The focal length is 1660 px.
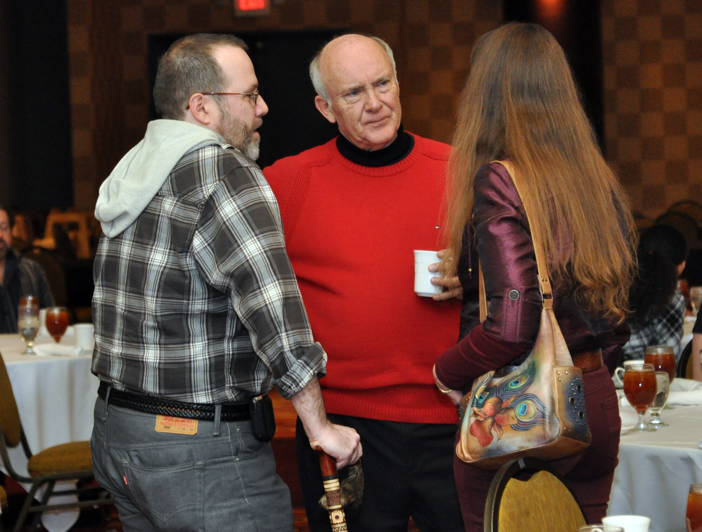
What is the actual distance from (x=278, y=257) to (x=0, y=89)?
16288 mm

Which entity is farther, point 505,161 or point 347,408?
point 347,408

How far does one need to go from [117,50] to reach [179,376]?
55.9 feet

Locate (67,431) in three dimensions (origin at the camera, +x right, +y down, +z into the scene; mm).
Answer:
(-1237, 723, 7273)

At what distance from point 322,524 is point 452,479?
1.16 feet

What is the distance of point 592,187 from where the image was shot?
3.01 metres

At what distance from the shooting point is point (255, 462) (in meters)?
3.14

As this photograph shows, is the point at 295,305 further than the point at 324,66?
No

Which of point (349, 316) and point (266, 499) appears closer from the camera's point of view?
point (266, 499)

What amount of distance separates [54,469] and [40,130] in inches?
525

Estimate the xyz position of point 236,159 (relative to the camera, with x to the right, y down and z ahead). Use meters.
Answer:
(-0.21, -0.20, 3.09)

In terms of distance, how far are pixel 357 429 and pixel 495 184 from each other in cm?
108

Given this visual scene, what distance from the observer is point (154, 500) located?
3.04 meters

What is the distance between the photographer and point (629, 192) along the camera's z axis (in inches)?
838

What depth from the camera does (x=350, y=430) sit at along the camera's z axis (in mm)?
3158

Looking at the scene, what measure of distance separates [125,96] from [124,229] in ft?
55.3

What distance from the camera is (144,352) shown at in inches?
122

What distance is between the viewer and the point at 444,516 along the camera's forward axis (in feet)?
12.5

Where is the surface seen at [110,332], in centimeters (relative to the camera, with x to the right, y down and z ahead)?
(-46, 13, 321)

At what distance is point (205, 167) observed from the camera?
306cm

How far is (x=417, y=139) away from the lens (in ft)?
13.7
